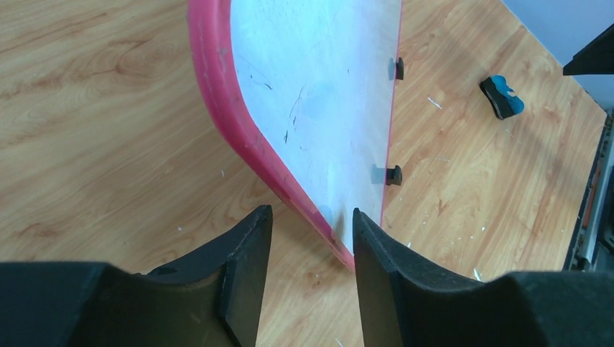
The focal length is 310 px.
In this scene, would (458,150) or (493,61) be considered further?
(493,61)

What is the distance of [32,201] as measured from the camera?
23.6 cm

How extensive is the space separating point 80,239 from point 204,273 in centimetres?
23.2

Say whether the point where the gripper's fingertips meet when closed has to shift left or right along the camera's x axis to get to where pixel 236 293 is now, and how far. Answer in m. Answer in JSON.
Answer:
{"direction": "left", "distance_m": 0.019}

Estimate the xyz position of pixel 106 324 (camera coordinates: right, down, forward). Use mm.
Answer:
(-24, 17, 36)

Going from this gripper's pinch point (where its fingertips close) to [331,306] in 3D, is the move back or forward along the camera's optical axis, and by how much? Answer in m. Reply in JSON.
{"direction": "forward", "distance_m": 0.149}

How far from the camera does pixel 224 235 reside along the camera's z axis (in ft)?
0.338

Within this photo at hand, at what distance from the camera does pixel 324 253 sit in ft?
1.028

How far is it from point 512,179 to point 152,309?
0.528 meters

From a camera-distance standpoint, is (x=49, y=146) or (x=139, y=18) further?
(x=139, y=18)

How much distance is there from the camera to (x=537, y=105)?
1.831 feet

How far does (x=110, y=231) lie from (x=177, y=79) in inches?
6.22

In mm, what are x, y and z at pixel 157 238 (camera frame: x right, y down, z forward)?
(-130, 52, 260)

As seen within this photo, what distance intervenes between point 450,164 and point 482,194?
0.206 feet

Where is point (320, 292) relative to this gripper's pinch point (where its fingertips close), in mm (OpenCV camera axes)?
(8, 93, 150)

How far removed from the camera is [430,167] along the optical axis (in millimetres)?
406

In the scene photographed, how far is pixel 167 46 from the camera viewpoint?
31.9 centimetres

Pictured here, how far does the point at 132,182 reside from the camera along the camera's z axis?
0.874ft

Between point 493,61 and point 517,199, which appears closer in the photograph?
point 517,199

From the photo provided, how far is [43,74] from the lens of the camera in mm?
266

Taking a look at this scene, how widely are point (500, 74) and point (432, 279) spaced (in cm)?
60.1

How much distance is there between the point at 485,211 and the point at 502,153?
0.372 ft

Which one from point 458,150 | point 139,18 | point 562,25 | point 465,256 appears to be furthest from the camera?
point 562,25

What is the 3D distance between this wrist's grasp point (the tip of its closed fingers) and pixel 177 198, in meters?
0.174

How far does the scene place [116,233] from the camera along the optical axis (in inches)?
9.85

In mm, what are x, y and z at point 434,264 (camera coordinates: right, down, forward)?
(33, 24, 85)

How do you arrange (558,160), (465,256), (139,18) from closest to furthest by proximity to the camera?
(139,18)
(465,256)
(558,160)
